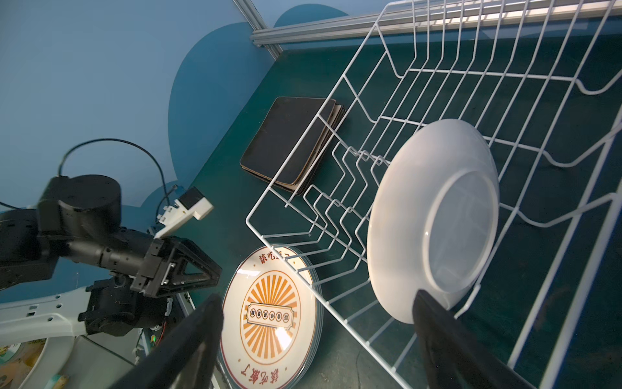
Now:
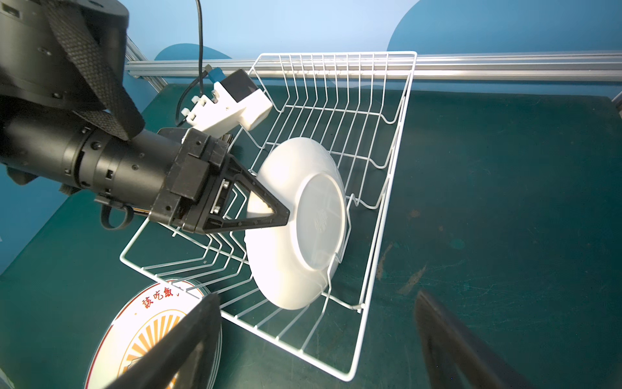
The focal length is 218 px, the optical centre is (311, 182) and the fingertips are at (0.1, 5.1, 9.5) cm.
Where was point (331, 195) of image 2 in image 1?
[475, 197]
